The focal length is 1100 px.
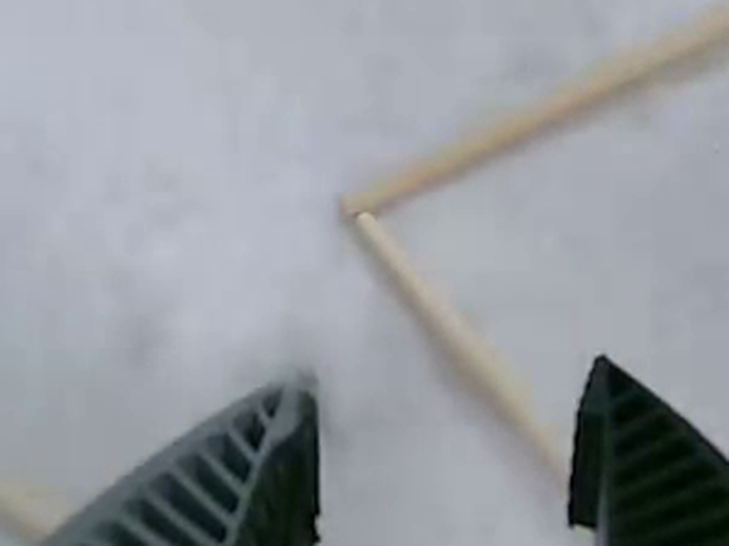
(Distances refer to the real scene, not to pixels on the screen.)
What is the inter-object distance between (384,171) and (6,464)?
0.085m

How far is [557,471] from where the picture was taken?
6.92 inches

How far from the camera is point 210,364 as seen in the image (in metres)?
0.196

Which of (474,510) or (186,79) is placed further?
(186,79)

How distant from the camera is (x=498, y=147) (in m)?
0.194

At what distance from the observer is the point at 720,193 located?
18.2cm

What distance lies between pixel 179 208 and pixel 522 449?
0.078m

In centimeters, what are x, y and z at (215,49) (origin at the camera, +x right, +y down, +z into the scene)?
(-3.0, -4.4, 21.6)

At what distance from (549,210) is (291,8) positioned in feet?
0.222

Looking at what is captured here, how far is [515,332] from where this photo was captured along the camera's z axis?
0.184m

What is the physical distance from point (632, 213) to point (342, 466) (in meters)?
0.065

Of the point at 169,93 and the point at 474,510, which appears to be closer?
the point at 474,510

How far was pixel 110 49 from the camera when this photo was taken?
0.730ft

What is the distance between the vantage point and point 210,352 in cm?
19.7

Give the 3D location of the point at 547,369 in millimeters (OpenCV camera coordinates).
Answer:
(30, 16, 181)

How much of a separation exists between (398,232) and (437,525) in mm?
50

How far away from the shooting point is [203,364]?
0.196 metres

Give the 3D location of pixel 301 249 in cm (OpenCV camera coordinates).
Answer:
(-1.1, -0.4, 19.8)

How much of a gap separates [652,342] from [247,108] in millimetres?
87

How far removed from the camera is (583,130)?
0.192m

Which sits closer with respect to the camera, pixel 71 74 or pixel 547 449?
pixel 547 449
